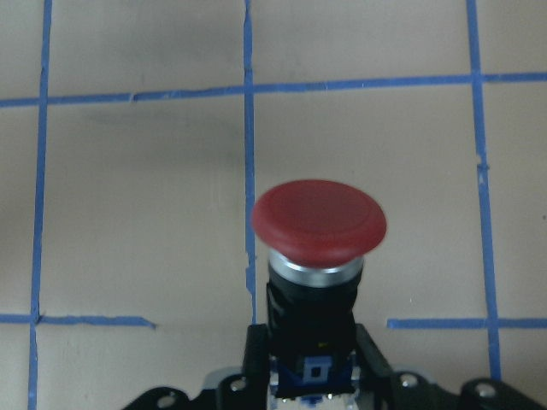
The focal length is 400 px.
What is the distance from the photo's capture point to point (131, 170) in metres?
0.438

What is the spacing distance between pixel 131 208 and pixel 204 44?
200 mm

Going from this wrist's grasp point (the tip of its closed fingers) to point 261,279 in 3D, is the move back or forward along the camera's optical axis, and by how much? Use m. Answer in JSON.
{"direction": "forward", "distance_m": 0.252}

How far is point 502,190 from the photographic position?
39.9 cm

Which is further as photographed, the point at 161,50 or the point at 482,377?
the point at 161,50

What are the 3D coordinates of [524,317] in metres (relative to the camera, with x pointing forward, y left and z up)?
(0.386, -0.243, -0.108)

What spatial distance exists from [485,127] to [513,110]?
33 millimetres

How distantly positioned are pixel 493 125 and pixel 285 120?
21.4 centimetres

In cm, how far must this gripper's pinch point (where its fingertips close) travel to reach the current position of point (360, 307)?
25.5

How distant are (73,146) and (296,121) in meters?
0.252

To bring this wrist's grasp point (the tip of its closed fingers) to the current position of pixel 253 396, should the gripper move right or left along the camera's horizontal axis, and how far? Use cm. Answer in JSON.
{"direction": "left", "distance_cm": 1.9}

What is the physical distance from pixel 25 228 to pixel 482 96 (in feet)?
1.691

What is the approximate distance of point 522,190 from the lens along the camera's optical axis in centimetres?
39.8

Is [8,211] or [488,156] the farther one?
[8,211]

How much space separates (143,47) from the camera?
17.73 inches

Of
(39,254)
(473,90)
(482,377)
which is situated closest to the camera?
(482,377)

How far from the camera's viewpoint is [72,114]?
451 mm

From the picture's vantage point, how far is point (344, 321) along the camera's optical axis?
12.6 centimetres

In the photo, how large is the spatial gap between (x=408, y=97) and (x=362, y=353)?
34.6 centimetres

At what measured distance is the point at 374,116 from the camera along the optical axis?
0.419m

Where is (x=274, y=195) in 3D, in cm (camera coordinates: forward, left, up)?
(12.1, 0.0, 0.4)

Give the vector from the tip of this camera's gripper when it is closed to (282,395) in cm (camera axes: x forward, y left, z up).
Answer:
(-3.0, 1.0, -0.5)

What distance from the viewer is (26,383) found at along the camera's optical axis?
426 millimetres

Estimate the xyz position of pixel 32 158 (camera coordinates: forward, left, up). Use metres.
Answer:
(0.451, 0.277, 0.055)

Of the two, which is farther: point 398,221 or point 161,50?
point 161,50

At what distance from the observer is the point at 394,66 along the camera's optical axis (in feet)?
1.384

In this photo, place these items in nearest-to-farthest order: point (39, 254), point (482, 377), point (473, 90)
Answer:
point (482, 377)
point (473, 90)
point (39, 254)
